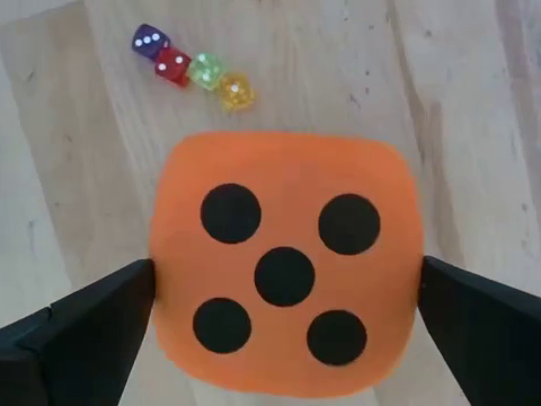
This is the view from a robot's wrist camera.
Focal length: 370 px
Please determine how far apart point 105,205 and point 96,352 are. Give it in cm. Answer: 11.7 cm
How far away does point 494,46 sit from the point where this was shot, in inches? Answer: 6.7 in
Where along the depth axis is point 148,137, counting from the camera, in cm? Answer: 17.2 cm
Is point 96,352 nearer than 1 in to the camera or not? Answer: no
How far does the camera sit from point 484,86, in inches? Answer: 6.8 in
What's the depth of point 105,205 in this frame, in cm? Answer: 17.6 cm
